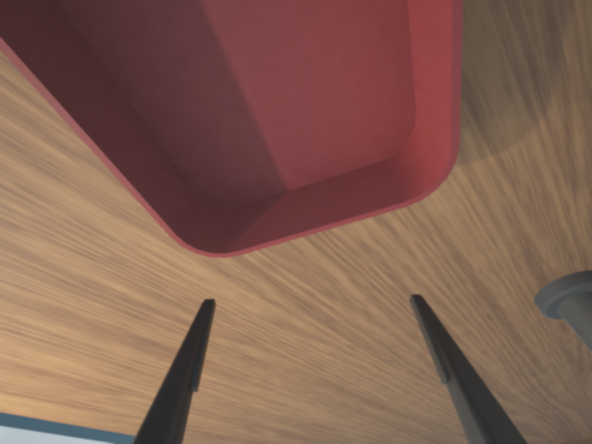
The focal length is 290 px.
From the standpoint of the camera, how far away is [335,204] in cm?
23.3

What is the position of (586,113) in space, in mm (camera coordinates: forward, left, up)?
(238, -239, 89)

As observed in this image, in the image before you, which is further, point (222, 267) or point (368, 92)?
point (222, 267)

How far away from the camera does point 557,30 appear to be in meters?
0.198

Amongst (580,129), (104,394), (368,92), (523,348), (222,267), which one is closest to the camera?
(368,92)

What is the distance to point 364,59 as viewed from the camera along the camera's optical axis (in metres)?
0.201

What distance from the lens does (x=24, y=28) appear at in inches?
5.77

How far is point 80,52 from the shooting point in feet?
0.588

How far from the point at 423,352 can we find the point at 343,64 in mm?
506

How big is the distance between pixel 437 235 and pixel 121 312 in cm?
41.0

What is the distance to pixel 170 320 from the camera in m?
0.409

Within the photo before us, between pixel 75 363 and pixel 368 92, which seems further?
pixel 75 363

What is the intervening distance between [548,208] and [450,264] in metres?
0.114

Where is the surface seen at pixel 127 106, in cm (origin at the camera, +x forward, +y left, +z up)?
(20.7, 12.0, 8.2)

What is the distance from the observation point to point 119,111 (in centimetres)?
19.8

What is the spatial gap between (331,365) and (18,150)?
0.527 m

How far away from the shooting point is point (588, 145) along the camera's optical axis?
0.848 ft
